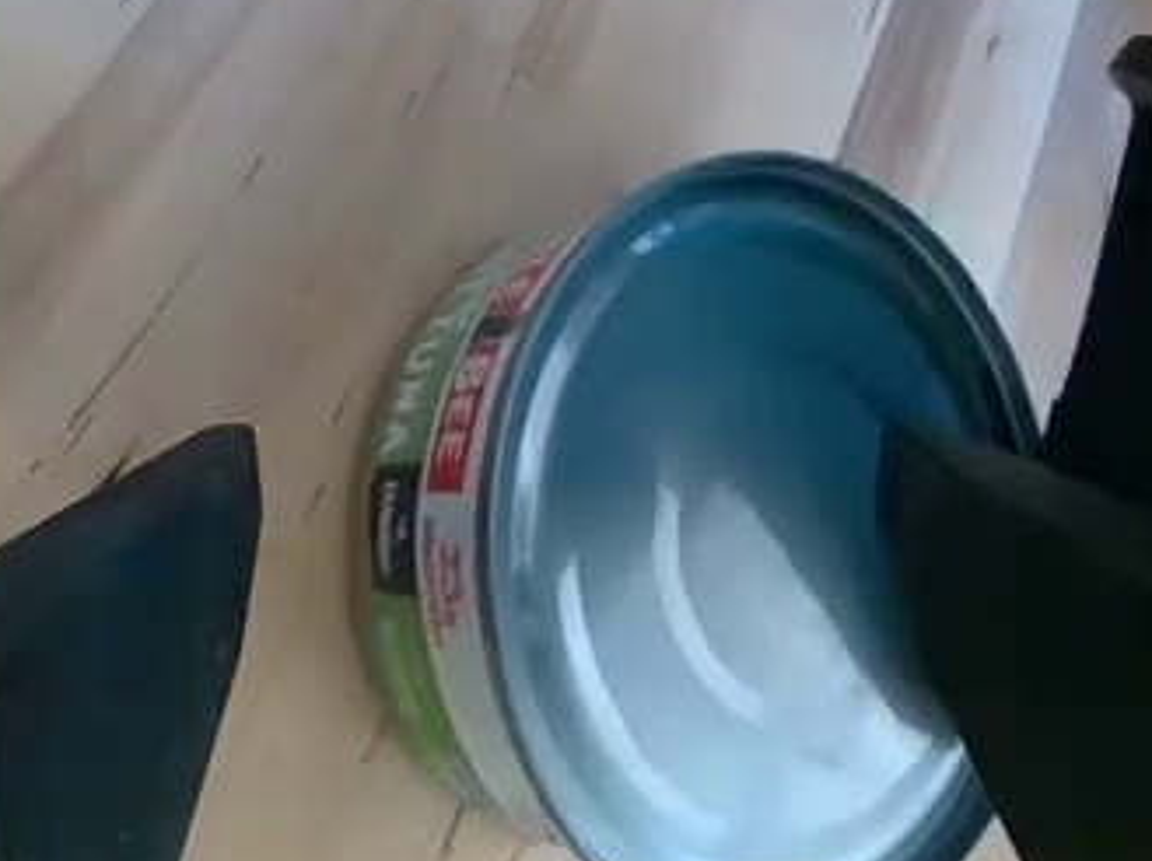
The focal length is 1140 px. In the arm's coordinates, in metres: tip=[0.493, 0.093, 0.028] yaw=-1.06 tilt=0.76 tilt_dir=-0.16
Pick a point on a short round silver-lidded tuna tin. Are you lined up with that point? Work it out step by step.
Short round silver-lidded tuna tin: pixel (723, 533)
Going straight down, the gripper lands at: (575, 466)
Gap right in the image ~ 0.019 m
Gap up in the image ~ -0.006 m
Image right, in the arm's axes = (cos(yaw), sin(yaw)) = (cos(-1.06), sin(-1.06)) = (0.489, -0.872)
Image up, in the arm's axes = (-sin(yaw), cos(yaw)) = (0.872, 0.489)
Move = gap right * image right + gap up * image up = 0.019 * (0.489, -0.872) + (-0.006) * (0.872, 0.489) = (0.004, -0.020) m
Goal = tip + move = (0.493, 0.093) + (0.004, -0.020) = (0.497, 0.073) m
Distance to move = sqrt(0.004**2 + (-0.020)**2) = 0.02040 m
Lined up (within 0.02 m)? 0.02040 >= 0.02, so no
